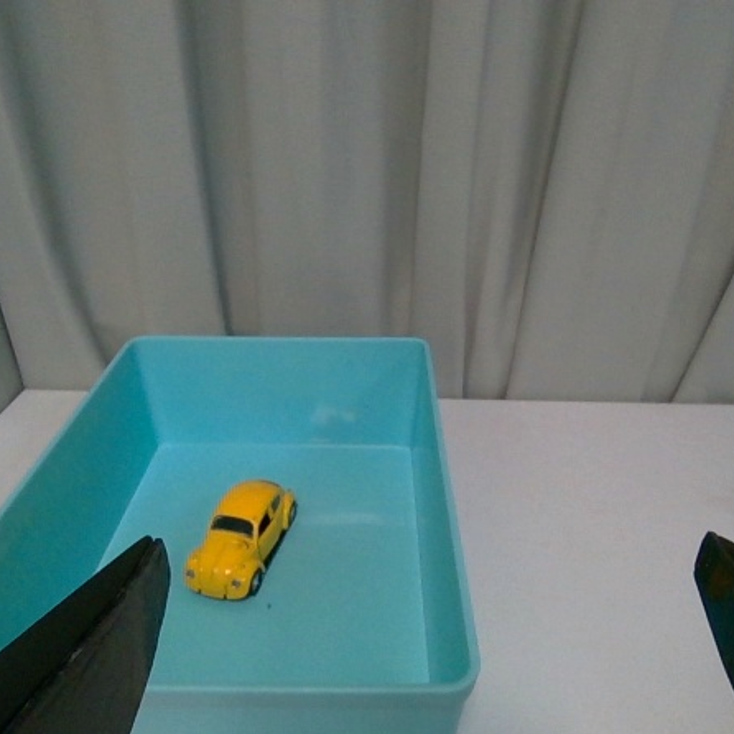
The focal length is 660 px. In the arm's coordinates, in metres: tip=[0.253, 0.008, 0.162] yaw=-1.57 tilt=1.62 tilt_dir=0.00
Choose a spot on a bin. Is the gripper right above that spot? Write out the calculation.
Bin: at (450, 545)
Spot straight below the gripper: below the picture
Error right in the picture ≈ 0.038 m
Error up in the picture ≈ 0.172 m
Picture right, in the arm's axes = (cos(yaw), sin(yaw)) = (cos(-1.57), sin(-1.57)) = (0.001, -1.000)
Picture up, in the arm's axes = (-sin(yaw), cos(yaw)) = (1.000, 0.001)
Move = error right × picture right + error up × picture up = 0.038 × (0.001, -1.000) + 0.172 × (1.000, 0.001) = (0.172, -0.038) m
Target = tip + move = (0.253, 0.008) + (0.172, -0.038) = (0.425, -0.030) m
Length of the move = √(0.172² + (-0.038)²) = 0.176 m
Lined up (within 0.02 m)? 0.176 ≥ 0.02, so no
